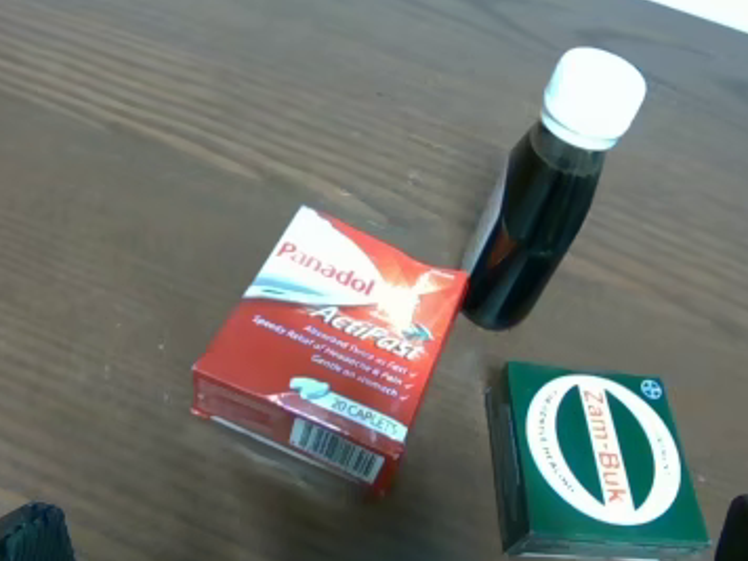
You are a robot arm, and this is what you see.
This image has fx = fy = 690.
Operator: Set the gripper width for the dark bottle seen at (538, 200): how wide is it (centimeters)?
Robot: 3.3 centimeters
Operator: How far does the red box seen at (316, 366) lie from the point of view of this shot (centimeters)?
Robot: 22.3 centimeters
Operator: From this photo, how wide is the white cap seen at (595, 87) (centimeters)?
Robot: 2.9 centimeters
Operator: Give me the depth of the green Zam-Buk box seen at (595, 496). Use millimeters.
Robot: 220 millimeters
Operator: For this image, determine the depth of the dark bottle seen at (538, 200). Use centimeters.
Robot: 24.1 centimeters
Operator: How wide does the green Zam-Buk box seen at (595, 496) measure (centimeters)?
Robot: 6.5 centimeters
